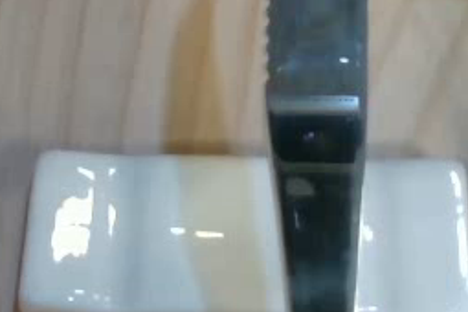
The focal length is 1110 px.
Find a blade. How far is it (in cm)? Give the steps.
Position in the image: (316, 28)
Opposite edges: (268, 82), (366, 82)
Span in pixels = 366 − 268 = 98 px
Physical span ≈ 1.2 cm
Distance = focal length × physical span / span in pixels = 1110 × 1.2 / 98 = 13.6 cm
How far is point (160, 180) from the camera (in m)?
0.264
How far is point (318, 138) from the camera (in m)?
0.140
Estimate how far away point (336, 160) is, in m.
0.143
